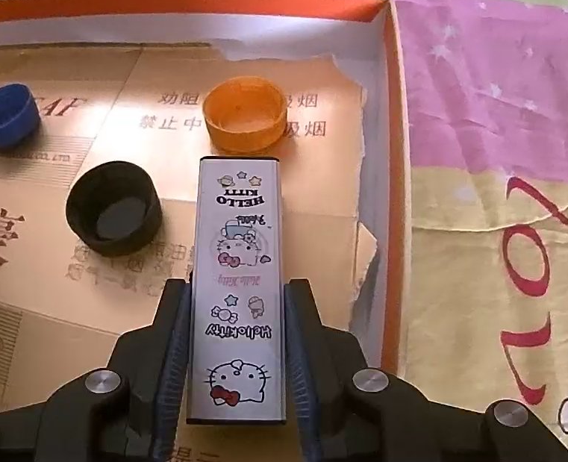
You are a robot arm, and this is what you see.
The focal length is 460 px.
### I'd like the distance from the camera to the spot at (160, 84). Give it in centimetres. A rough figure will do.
18 cm

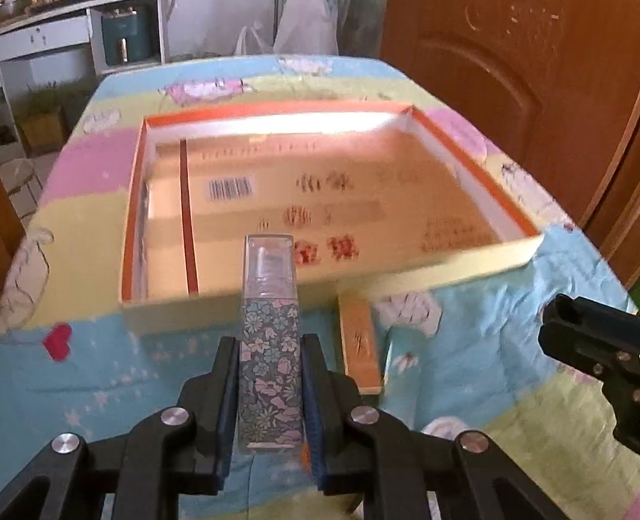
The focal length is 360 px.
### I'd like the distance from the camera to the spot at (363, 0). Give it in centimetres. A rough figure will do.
136 cm

